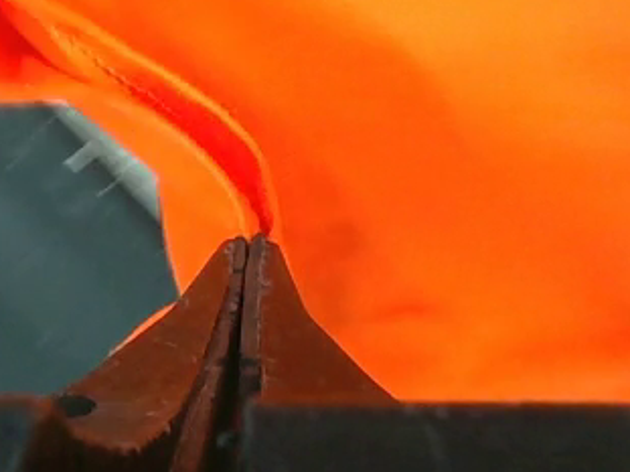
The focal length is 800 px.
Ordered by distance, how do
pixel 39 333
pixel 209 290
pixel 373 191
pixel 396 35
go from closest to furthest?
pixel 209 290, pixel 396 35, pixel 373 191, pixel 39 333

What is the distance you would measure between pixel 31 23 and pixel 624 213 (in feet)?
0.620

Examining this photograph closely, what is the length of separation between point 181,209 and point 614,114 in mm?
137

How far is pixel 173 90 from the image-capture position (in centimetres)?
22.8

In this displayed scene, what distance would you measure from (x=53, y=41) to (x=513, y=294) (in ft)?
0.537

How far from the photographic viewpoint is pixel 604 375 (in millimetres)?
265

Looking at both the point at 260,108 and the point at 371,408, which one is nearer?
the point at 371,408

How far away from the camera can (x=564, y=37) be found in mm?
228

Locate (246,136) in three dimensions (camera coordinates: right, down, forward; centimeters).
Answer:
(-2.1, -3.0, 23.7)

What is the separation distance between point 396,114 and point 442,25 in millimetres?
30

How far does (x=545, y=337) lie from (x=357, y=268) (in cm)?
6.5

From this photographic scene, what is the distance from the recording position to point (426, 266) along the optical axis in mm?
261

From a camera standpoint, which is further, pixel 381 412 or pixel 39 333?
pixel 39 333

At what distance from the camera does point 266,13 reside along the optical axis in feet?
0.763

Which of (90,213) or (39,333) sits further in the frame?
(39,333)

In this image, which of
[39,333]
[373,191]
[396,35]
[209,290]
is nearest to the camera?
[209,290]

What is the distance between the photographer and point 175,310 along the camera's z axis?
106 mm

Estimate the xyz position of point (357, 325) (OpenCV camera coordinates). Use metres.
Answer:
(0.014, 0.029, 0.271)

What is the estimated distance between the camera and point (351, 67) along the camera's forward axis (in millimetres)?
238

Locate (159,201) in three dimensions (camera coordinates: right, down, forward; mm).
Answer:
(-52, -12, 265)

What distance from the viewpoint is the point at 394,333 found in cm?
27.0

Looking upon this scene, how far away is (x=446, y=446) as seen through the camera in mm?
34

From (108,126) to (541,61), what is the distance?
13.4cm
